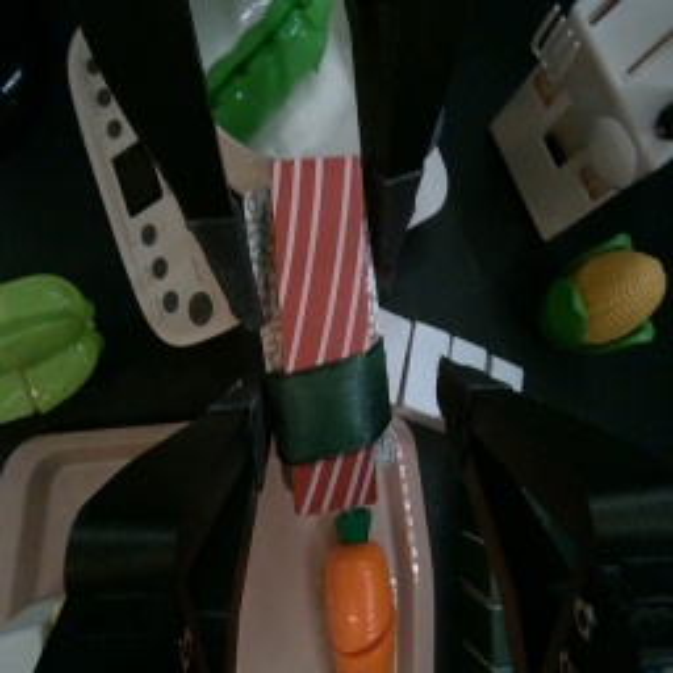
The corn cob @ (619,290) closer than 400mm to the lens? yep
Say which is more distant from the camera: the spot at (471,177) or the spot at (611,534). the spot at (471,177)
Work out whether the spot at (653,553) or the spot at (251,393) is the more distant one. the spot at (251,393)
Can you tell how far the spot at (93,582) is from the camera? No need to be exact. about 69mm
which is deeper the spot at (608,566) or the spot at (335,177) the spot at (335,177)
